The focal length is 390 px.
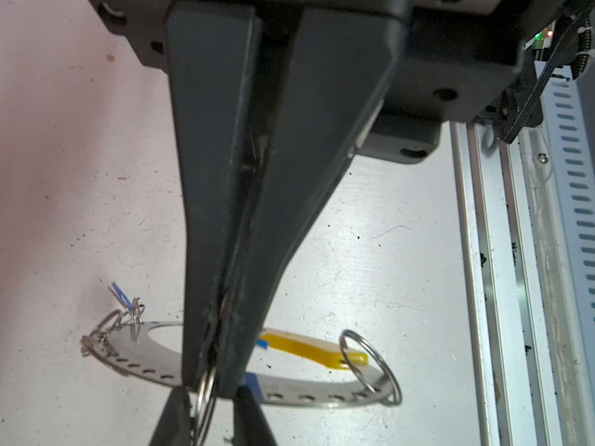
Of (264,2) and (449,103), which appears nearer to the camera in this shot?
(264,2)

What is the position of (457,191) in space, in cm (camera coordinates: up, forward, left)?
(2.9, 38.7, -13.8)

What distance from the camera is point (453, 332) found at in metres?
0.353

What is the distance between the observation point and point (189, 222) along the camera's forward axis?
8.1 centimetres

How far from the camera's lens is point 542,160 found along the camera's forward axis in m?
0.409

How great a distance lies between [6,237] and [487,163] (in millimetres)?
423

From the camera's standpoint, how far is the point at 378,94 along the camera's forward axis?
0.254 ft

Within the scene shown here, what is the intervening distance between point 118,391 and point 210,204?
0.249 metres

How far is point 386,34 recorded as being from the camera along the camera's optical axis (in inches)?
2.98

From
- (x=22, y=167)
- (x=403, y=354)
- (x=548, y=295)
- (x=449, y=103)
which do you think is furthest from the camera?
(x=548, y=295)

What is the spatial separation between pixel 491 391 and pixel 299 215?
1.085ft

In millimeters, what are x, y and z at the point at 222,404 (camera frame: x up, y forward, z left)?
(-126, 294, 58)

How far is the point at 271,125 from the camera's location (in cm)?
7.9

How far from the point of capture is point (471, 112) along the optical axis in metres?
0.117

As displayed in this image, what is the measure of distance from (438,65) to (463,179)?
1.020ft

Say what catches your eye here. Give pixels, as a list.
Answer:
- small split ring (203, 411)
- keyring (326, 393)

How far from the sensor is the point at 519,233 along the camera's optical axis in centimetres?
39.3

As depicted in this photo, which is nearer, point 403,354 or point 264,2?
point 264,2
